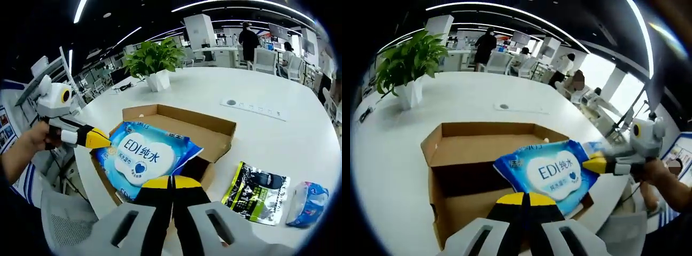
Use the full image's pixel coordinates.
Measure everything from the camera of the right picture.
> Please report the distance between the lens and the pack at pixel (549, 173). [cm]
It's 15.5 cm away.
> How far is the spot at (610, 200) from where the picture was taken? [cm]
I'd say 32.0 cm.
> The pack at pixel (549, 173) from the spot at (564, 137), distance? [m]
Around 0.161 m.
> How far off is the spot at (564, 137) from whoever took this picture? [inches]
About 11.4 in from the camera.
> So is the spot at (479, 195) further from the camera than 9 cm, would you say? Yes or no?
Yes
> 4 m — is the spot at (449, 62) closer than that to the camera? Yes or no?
Yes
